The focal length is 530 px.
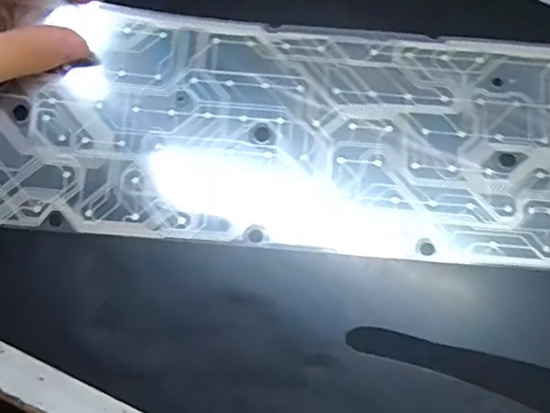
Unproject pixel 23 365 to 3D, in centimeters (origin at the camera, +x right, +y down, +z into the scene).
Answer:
(-12.1, 7.7, 25.5)

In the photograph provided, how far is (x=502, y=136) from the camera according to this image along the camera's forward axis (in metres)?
0.279

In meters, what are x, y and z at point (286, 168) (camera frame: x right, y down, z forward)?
(0.006, -0.020, 0.275)

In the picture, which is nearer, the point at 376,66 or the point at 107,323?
the point at 107,323

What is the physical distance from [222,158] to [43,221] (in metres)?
0.096

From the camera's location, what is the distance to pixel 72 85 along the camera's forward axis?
0.281 meters

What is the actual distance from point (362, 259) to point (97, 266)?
13.1cm

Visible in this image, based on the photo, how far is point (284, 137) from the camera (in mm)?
279

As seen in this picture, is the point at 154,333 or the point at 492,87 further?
the point at 492,87

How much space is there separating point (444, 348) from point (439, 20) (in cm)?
22.4

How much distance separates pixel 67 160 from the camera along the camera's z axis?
27.5 centimetres

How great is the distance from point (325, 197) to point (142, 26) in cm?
13.5

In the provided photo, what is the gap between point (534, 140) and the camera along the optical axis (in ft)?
0.916

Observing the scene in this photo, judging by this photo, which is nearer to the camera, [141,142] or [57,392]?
[57,392]

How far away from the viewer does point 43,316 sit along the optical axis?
0.250 metres

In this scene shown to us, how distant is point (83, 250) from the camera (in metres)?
0.264

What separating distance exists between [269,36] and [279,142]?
0.203 feet

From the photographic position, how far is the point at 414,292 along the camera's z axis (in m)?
0.264

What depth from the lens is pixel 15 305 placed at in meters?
0.254

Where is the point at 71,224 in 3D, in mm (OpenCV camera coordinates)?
(-103, 9, 268)

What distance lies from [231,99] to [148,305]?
11.5 centimetres
